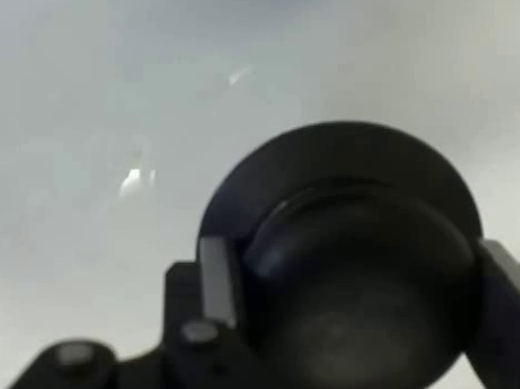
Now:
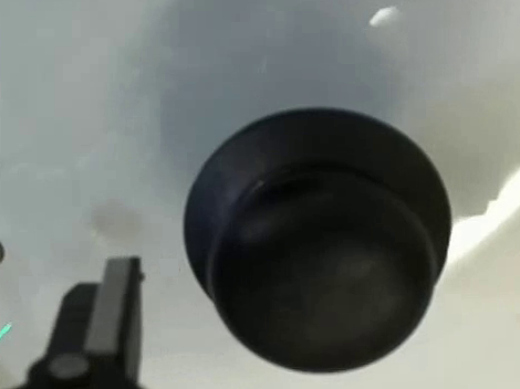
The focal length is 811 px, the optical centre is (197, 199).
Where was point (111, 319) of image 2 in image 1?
on the gripper
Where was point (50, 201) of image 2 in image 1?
[72, 82]
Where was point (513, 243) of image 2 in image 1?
hidden
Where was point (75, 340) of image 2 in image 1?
on the gripper
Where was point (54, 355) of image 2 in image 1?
on the gripper
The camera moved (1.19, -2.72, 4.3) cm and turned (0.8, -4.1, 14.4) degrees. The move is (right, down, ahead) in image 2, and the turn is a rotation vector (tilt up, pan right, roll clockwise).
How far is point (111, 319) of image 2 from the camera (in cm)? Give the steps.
In image 1: it moves with the camera, so can't triangulate
Depth by eye ≈ 13.2 cm
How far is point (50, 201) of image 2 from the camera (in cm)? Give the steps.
In image 1: (72, 82)
Lens distortion: small
With the camera's turn undone = (72, 82) rotated by (-0.8, 4.1, -14.4) degrees = (107, 122)
Parallax in y = 122 − 201 = -79 px
Pixels from centre = 122 − 199 = -77 px
Depth = (focal length × move down − pixels from centre × move ahead) / parallax = (811 × (-2.72) − (-77) × 4.3) / (-79) = (-2205.92 − (-331.1)) / (-79) = -1874.82 / (-79) = 23.7 cm
